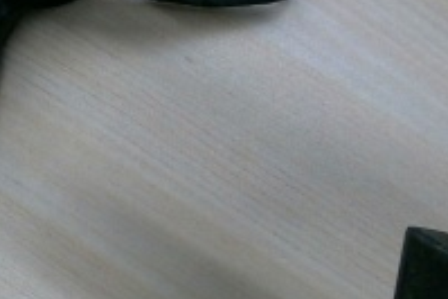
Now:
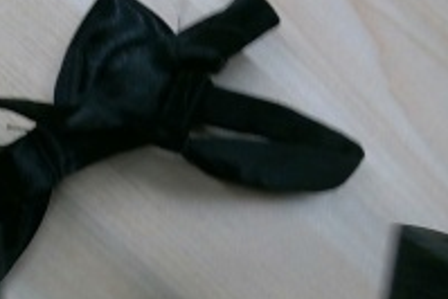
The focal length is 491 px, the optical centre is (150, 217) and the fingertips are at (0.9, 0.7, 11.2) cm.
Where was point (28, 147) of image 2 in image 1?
out of view
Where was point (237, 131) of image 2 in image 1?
out of view
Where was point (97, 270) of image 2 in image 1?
[63, 128]
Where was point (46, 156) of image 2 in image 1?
out of view
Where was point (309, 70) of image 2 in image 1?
out of view
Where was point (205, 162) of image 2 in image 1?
out of view
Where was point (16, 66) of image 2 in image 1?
out of view
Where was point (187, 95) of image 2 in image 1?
out of view
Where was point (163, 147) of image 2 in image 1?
out of view
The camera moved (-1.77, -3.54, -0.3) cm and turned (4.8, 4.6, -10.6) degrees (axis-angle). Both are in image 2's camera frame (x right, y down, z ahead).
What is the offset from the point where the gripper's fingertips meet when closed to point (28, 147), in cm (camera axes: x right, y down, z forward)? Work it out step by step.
Same point in image 1: out of view, so can't triangulate
Depth by eye ≈ 13.9 cm
Right of the camera = (x - centre x) × depth / focal length = (28 - 150) × 13.9 / 491 = -3.5 cm
Down from the camera = (y - centre y) × depth / focal length = (147 - 217) × 13.9 / 491 = -2.0 cm
Offset = (right, down, depth) - fingertips = (-3.5, -2.0, 13.9) - (0.9, 0.7, 11.2) = (-4.4, -2.7, 2.7) cm
Would closing now pinch that exact spot? no
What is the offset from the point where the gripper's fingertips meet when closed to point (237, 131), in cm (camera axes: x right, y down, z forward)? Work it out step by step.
Same point in image 1: out of view, so can't triangulate
Depth by eye ≈ 14.9 cm
Right of the camera = (x - centre x) × depth / focal length = (237 - 150) × 14.9 / 491 = 2.6 cm
Down from the camera = (y - centre y) × depth / focal length = (131 - 217) × 14.9 / 491 = -2.6 cm
Offset = (right, down, depth) - fingertips = (2.6, -2.6, 14.9) - (0.9, 0.7, 11.2) = (1.7, -3.3, 3.7) cm
Would closing now pinch that exact spot? no
